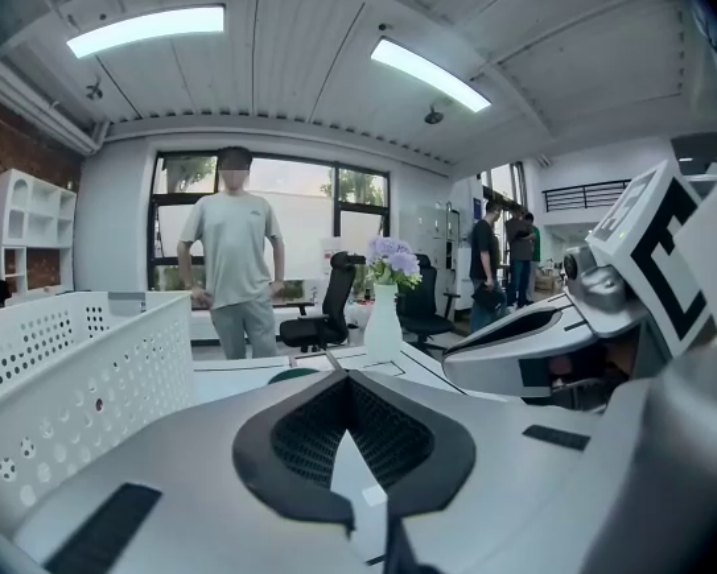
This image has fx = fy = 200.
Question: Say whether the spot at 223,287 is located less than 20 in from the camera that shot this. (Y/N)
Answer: N

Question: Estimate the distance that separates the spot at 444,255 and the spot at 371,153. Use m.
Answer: 1.886 m

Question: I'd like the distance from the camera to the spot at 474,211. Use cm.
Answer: 377.5 cm

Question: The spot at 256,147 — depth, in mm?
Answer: 2078 mm

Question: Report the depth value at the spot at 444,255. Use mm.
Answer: 2858 mm

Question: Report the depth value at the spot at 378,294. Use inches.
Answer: 19.9 in

